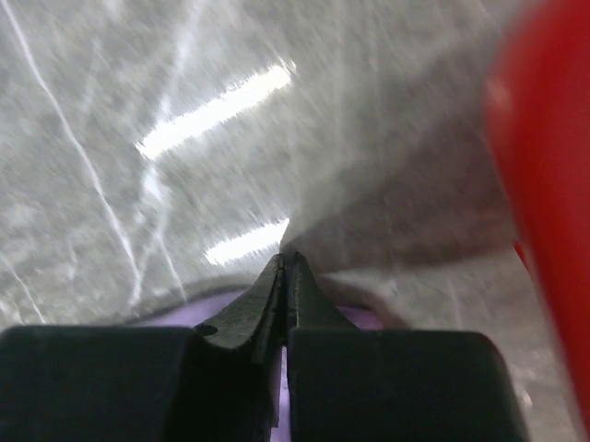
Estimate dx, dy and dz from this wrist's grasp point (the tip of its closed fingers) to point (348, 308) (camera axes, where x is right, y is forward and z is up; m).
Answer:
(0.025, 0.008, -0.020)

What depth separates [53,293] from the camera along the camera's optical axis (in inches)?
7.61

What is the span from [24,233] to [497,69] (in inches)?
8.41

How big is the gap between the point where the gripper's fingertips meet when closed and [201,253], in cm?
4.1

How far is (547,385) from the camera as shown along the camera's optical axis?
0.508 ft

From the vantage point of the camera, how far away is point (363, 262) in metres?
0.146

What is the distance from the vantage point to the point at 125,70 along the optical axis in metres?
0.129

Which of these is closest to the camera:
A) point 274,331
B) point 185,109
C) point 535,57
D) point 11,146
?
point 274,331

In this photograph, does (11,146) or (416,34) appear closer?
(416,34)

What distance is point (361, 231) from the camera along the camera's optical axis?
0.139 meters

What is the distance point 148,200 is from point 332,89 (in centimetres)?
8.9

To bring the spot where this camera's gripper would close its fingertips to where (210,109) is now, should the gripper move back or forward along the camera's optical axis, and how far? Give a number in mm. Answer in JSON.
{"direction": "back", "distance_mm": 20}

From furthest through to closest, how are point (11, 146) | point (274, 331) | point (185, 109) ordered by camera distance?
point (11, 146), point (185, 109), point (274, 331)

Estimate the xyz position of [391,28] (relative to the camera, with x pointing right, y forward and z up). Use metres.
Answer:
(0.026, 0.106, 0.057)

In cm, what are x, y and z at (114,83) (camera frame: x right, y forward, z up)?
(-6.9, 13.2, 5.0)

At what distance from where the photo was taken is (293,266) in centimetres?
13.7

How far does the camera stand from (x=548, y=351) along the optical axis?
0.482ft

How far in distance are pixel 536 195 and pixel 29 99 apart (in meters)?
0.191

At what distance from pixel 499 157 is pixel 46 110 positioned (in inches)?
6.66

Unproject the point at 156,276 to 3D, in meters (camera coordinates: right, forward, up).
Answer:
(-0.070, 0.172, -0.028)

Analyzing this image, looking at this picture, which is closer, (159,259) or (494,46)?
(494,46)

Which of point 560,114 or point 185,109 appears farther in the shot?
point 185,109

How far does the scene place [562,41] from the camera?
0.326 feet

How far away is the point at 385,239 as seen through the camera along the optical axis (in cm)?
13.9

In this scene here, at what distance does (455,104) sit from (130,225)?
13.9cm

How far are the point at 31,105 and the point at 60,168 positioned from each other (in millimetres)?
26

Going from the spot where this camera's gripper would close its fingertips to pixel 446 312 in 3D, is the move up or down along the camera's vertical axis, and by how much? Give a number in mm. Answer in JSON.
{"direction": "down", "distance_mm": 20}
